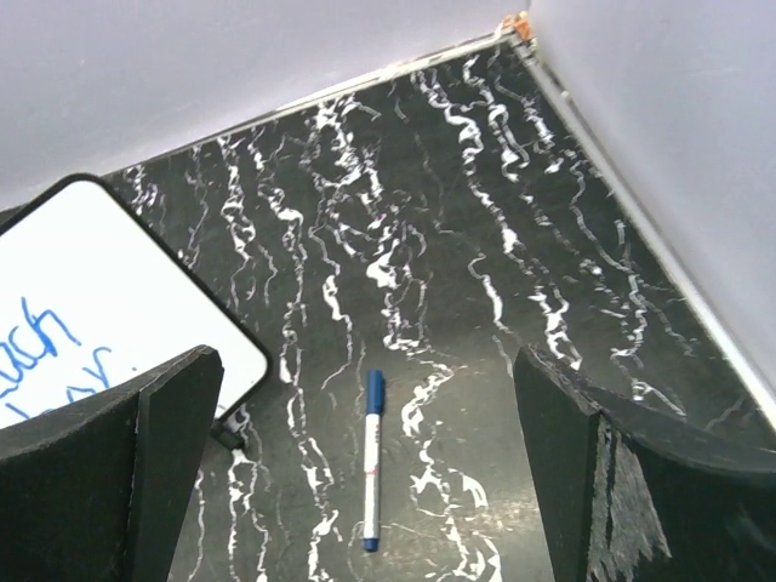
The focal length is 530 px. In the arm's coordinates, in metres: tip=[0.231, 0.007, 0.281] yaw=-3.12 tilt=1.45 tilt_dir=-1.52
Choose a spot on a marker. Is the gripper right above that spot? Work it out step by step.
Marker: pixel (375, 378)
Spot straight below the gripper: (463, 522)
Gap right in the picture ≈ -0.064 m
Gap up in the picture ≈ 0.114 m
Picture right, in the arm's axes = (cos(yaw), sin(yaw)) = (cos(-3.12), sin(-3.12)) = (-1.000, -0.022)
Picture up, in the arm's axes = (-sin(yaw), cos(yaw)) = (0.022, -1.000)
Move = gap right × picture right + gap up × picture up = -0.064 × (-1.000, -0.022) + 0.114 × (0.022, -1.000) = (0.067, -0.113) m
Goal = tip + move = (0.231, 0.007) + (0.067, -0.113) = (0.298, -0.106) m
Distance to move = √(0.067² + (-0.113)²) = 0.131 m
Lined up (within 0.02 m)? 0.131 ≥ 0.02, so no
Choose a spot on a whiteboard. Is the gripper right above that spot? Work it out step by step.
Whiteboard: pixel (68, 306)
Spot straight below the gripper: (463, 522)
Gap right in the picture ≈ -0.251 m
Gap up in the picture ≈ 0.129 m
Picture right, in the arm's axes = (cos(yaw), sin(yaw)) = (cos(-3.12), sin(-3.12)) = (-1.000, -0.022)
Picture up, in the arm's axes = (-sin(yaw), cos(yaw)) = (0.022, -1.000)
Move = gap right × picture right + gap up × picture up = -0.251 × (-1.000, -0.022) + 0.129 × (0.022, -1.000) = (0.254, -0.123) m
Goal = tip + move = (0.231, 0.007) + (0.254, -0.123) = (0.485, -0.116) m
Distance to move = √(0.254² + (-0.123)²) = 0.282 m
Lined up (within 0.02 m)? 0.282 ≥ 0.02, so no
